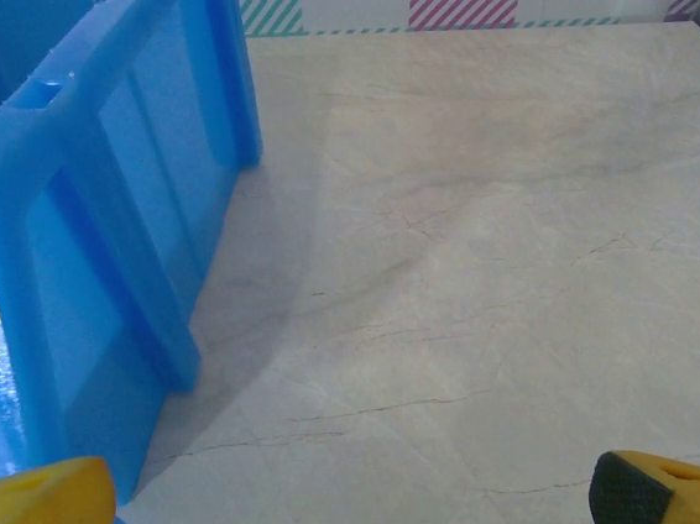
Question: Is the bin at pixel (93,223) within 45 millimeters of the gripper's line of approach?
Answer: No

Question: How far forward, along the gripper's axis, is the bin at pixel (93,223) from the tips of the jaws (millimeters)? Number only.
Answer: 42

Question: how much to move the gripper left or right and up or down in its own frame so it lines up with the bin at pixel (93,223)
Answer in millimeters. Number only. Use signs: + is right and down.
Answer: -61, -38

